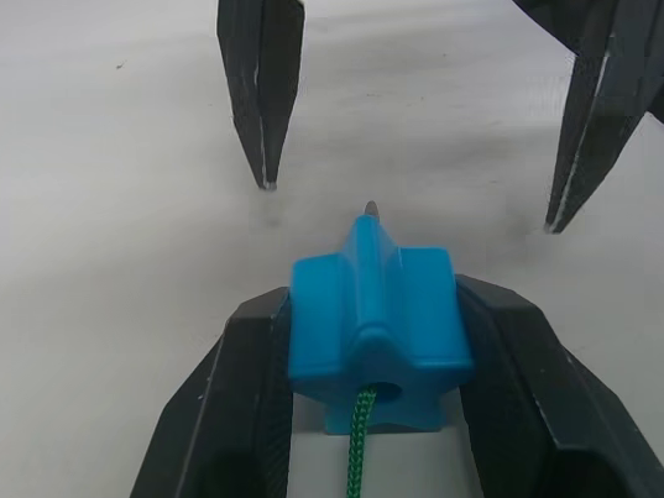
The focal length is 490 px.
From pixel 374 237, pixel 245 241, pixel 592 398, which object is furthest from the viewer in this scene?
pixel 245 241

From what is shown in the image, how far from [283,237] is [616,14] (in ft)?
0.286

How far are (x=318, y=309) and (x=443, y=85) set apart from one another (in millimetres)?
130

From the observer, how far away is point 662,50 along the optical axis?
3.54 inches

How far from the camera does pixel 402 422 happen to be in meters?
0.089

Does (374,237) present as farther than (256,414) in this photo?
Yes

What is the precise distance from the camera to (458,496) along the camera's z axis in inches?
3.36

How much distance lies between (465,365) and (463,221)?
2.25 inches

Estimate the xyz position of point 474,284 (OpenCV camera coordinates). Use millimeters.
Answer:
(25, 6, 86)

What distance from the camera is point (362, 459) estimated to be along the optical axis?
8.9cm

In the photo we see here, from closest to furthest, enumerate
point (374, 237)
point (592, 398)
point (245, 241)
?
point (592, 398) < point (374, 237) < point (245, 241)

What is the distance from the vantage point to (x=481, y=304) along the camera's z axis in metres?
0.078

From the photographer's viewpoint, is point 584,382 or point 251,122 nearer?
point 584,382

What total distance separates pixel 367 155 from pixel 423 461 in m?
0.093

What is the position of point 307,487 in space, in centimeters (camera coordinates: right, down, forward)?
(-0.5, 4.3, 8.8)

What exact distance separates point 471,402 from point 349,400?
0.021 meters

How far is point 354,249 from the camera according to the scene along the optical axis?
0.086m

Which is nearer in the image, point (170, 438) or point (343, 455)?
point (170, 438)

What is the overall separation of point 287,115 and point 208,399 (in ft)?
0.255

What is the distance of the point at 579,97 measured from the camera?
0.320ft

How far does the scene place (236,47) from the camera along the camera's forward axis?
0.355ft

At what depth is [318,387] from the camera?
0.080 metres

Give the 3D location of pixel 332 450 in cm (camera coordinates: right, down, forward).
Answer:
(0.0, 3.8, 9.2)
